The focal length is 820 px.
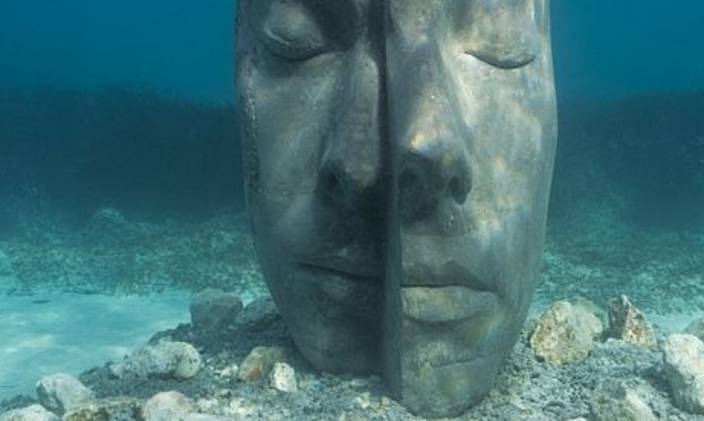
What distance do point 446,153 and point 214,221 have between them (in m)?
10.1

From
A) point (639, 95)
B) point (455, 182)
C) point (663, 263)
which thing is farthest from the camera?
point (639, 95)

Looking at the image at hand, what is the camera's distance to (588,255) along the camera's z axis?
37.1 feet

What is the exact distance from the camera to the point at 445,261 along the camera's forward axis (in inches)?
165

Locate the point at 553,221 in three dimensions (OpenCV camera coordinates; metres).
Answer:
(3.58, 0.21, 14.51)

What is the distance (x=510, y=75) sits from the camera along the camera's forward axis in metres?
4.59

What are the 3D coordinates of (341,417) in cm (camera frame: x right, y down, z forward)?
(-6, 110, 434)

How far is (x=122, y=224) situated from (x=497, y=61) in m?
10.2

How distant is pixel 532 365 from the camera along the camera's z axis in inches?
196

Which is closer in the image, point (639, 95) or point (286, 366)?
point (286, 366)

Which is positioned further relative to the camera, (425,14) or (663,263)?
(663,263)

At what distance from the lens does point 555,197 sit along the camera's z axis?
50.7 feet

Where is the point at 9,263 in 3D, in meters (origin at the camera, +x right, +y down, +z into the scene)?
(-4.87, 0.75, 11.65)

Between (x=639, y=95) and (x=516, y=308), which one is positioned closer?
(x=516, y=308)

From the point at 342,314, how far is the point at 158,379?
4.26 ft

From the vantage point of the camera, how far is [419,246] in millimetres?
4172

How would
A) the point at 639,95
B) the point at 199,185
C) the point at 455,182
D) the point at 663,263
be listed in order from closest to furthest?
the point at 455,182, the point at 663,263, the point at 199,185, the point at 639,95

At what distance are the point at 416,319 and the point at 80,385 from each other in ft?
6.79

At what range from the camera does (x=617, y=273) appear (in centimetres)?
1031

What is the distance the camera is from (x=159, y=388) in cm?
489

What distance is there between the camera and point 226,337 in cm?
572

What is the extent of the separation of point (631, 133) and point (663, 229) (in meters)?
3.38

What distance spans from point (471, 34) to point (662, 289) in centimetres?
628
